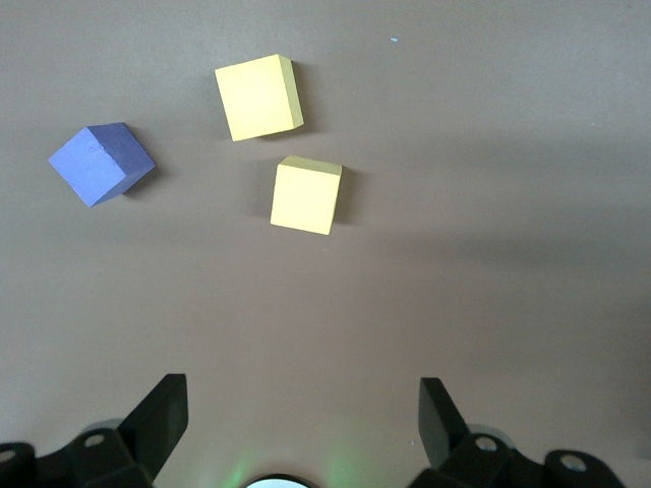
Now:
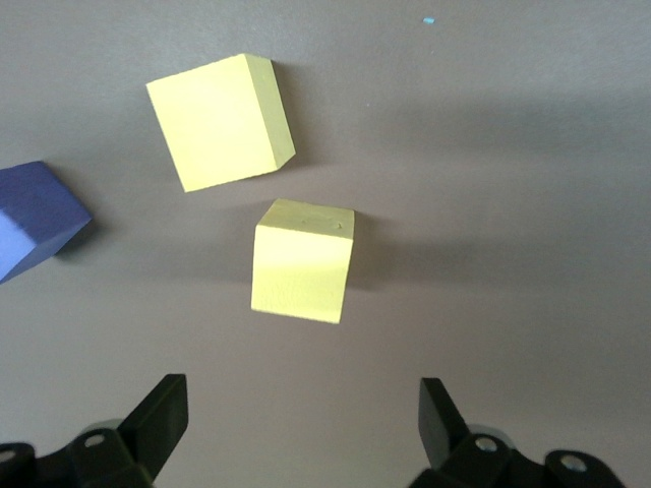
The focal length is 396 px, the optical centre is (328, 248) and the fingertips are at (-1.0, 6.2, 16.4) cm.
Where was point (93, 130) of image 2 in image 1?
[163, 102]
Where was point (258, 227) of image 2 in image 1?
[279, 165]
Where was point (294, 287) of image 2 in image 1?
[300, 210]
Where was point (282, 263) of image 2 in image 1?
[293, 191]
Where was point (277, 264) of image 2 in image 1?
[289, 192]
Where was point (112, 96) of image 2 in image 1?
[179, 79]
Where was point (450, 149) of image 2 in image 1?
[407, 126]
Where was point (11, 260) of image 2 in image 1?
[107, 185]
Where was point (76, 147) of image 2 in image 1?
[150, 114]
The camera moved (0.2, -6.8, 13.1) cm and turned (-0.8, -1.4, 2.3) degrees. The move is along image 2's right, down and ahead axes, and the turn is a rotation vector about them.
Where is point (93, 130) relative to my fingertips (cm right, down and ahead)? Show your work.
In image 1: (163, 102)
Lens distortion: small
With the camera's turn undone = (163, 102) rotated by (0.8, 1.4, -2.3) degrees = (168, 104)
Disparity in x = 168 - 93 = 75 px
Pixels from centre = 168 - 328 = -160 px
Depth = (focal length * move right - pixels from centre * move ahead) / disparity = (396 * 0.2 - (-160) * 13.1) / 75 = (79.2 - (-2096)) / 75 = 2175.2 / 75 = 29.0 cm
Right of the camera: about -17.4 cm
Down from the camera: about -8.8 cm
Offset = (right, down, depth) - fingertips = (-17.4, -8.8, 29.0) - (-1.0, 6.2, 16.4) = (-16.4, -15.0, 12.6) cm
If I closed now, would that point be between the fingertips? no
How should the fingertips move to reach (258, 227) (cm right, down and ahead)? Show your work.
In image 1: (279, 165)
Lens distortion: small
With the camera's turn undone = (279, 165) rotated by (0.8, 1.4, -2.3) degrees = (285, 161)
Disparity in y = 161 - 227 = -66 px
Pixels from centre = 161 - 248 = -87 px
Depth = (focal length * move down - pixels from centre * move ahead) / disparity = (396 * (-6.8) - (-87) * 13.1) / (-66) = (-2692.8 - (-1139.7)) / (-66) = -1553.1 / (-66) = 23.5 cm
Right of the camera = (x - centre x) * depth / focal length = (258 - 328) * 23.5 / 396 = -4.2 cm
Down from the camera = (y - centre y) * depth / focal length = (227 - 248) * 23.5 / 396 = -1.2 cm
Offset = (right, down, depth) - fingertips = (-4.2, -1.2, 23.5) - (-1.0, 6.2, 16.4) = (-3.2, -7.4, 7.1) cm
If I closed now, would that point be between the fingertips? no
